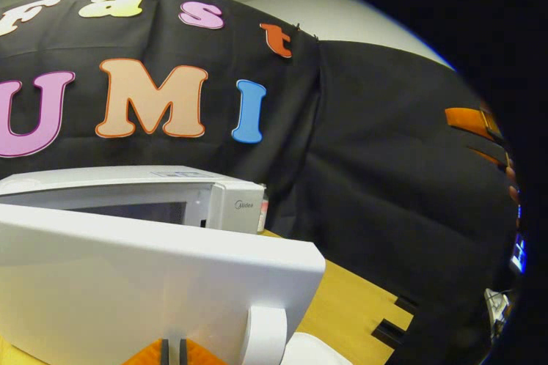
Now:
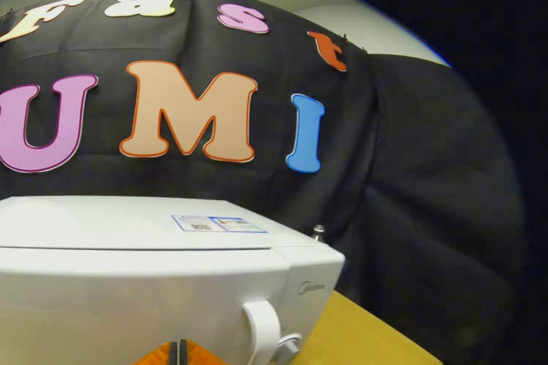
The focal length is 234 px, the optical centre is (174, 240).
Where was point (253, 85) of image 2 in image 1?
[204, 75]
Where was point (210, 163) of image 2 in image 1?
[169, 139]
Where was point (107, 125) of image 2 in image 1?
[82, 113]
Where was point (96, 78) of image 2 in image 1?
[73, 74]
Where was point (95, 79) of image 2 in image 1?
[72, 75]
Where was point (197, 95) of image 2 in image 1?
[158, 86]
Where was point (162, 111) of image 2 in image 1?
[129, 100]
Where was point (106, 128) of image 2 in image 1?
[81, 116]
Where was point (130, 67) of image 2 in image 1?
[102, 65]
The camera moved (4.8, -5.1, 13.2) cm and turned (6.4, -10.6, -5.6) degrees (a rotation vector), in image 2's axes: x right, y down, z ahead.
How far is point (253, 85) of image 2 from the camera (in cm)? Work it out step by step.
Same point in image 1: (204, 75)
Lens distortion: too large to triangulate
Depth by eye: about 48.9 cm
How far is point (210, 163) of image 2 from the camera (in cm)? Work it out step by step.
Same point in image 1: (169, 139)
Lens distortion: too large to triangulate
Depth by eye: about 56.0 cm
